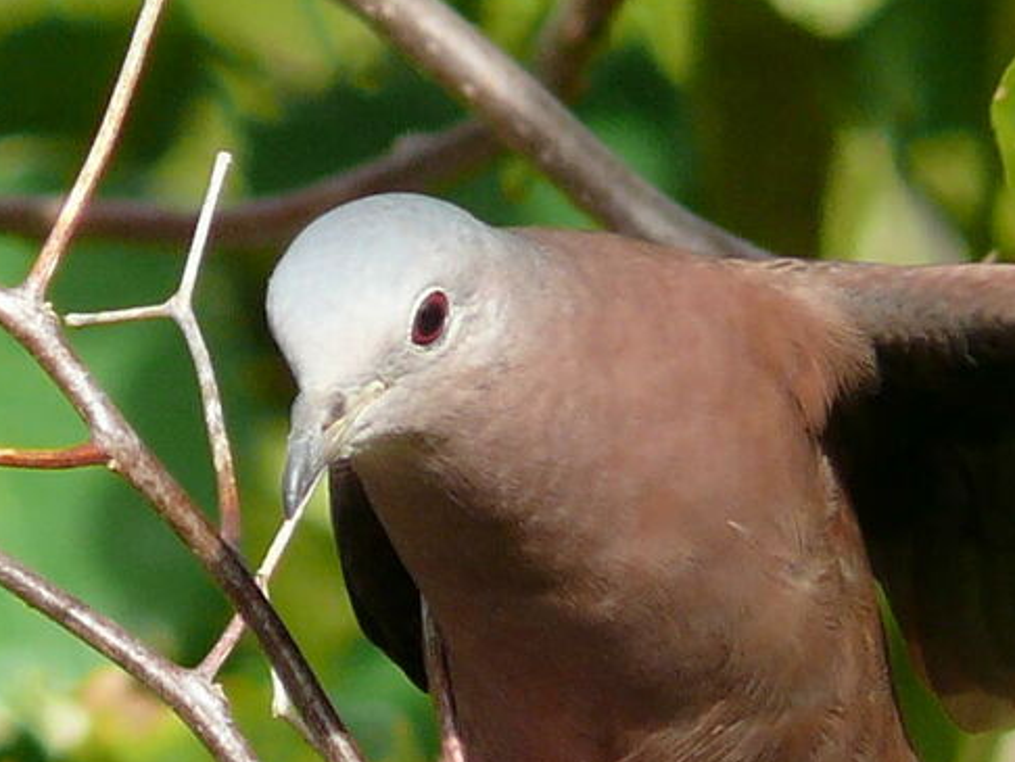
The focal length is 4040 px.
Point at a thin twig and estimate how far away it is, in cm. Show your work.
Pixel: (197, 349)
Edge pixels: (216, 157), (228, 543)
Span in the image = √((228 − 216)² + (543 − 157)²) = 386 px
Actual span ≈ 3.5 cm
Distance = focal length × actual span / span in the image = 4040 × 3.5 / 386 = 36.6 cm
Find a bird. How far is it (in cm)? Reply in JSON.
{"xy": [759, 558], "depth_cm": 46.6}
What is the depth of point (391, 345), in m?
0.44
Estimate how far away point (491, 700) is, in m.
0.47
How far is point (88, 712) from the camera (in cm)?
59.1
